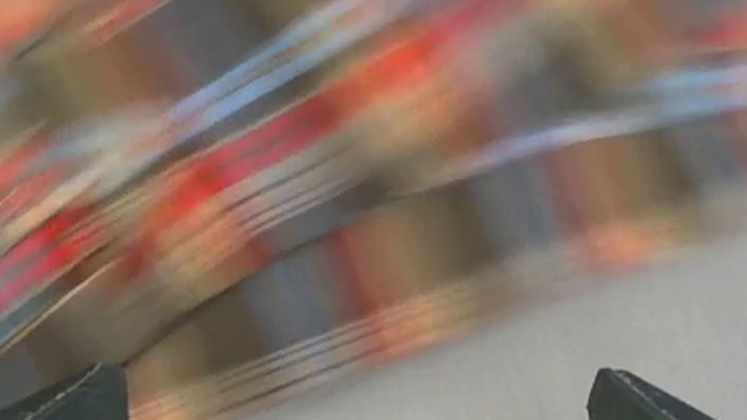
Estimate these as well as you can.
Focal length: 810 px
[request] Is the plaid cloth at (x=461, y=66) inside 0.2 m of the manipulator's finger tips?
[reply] no
